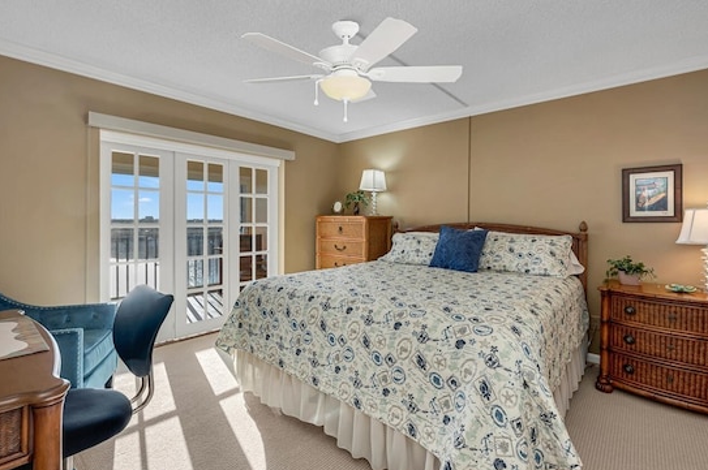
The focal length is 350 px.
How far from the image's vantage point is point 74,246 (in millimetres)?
3021

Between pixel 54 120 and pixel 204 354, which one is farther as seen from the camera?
pixel 204 354

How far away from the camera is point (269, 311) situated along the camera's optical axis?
2363 mm

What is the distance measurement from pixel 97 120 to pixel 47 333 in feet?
7.44

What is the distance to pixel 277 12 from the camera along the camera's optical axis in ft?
6.77

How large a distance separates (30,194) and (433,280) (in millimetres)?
3102

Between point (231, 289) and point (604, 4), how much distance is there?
415 cm

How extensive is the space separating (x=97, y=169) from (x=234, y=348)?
1.98 metres

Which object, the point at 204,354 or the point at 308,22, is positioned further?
the point at 204,354

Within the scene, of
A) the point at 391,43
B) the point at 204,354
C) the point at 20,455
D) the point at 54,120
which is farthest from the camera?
the point at 204,354

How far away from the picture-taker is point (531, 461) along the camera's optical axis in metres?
1.30

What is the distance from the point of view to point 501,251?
10.0 ft

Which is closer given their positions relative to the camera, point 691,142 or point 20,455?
point 20,455

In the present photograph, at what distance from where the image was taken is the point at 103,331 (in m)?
2.48

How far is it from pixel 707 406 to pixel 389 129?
382cm

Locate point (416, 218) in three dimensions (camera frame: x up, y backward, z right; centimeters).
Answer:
(21, -427, 78)

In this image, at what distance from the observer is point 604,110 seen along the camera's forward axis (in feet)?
9.54

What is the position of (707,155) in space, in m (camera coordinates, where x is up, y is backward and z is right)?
(0.60, -2.47, 2.65)

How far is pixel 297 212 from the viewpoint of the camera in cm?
467

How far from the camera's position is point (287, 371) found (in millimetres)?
2206

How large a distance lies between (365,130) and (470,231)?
2.22 meters

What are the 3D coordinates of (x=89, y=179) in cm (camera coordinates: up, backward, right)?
(48, -306, -221)

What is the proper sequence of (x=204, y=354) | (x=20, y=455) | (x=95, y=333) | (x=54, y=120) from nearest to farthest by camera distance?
(x=20, y=455)
(x=95, y=333)
(x=54, y=120)
(x=204, y=354)
